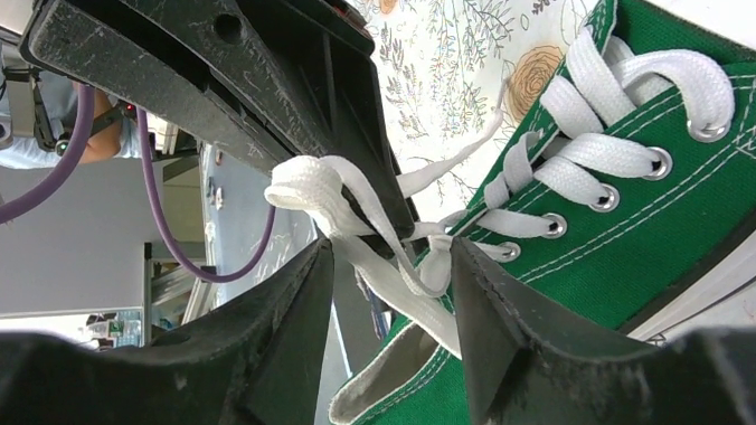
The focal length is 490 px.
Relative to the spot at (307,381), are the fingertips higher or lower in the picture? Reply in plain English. In the picture, the fingertips appear higher than the spot at (307,381).
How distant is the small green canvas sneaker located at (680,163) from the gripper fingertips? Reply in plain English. Distance from the fingertips to the small green canvas sneaker located at (680,163): 86 mm.
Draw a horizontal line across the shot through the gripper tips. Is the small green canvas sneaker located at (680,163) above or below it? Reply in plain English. The small green canvas sneaker located at (680,163) appears above the gripper tips in the shot.
